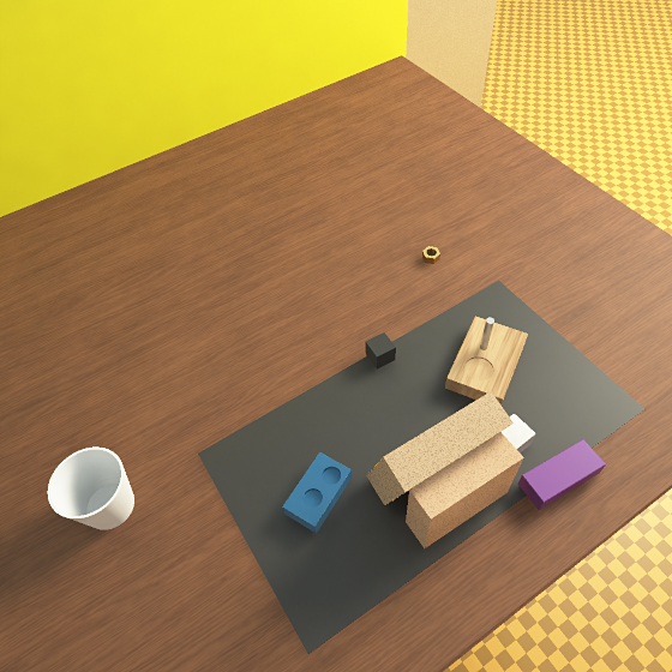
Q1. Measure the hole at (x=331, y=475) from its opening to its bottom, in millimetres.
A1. 6

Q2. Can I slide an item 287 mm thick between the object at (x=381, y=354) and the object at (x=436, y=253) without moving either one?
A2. nope

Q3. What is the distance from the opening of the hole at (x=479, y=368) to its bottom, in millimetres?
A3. 3

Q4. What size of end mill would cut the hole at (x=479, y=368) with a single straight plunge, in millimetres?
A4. 40

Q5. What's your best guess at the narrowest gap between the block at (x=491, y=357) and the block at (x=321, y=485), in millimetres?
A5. 185

